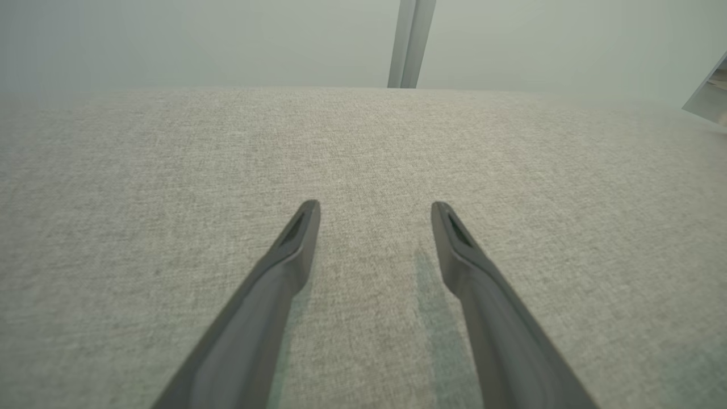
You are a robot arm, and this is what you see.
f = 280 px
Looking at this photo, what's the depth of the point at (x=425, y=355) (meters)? Approximately 0.087m
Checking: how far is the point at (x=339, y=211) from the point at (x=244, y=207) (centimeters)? Approximately 4.3cm
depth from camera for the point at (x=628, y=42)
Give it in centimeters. Approximately 66.4cm
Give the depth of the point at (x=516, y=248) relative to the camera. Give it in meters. Approximately 0.123m
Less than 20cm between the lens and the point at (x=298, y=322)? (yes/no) Yes
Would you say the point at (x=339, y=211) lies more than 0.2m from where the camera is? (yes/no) No
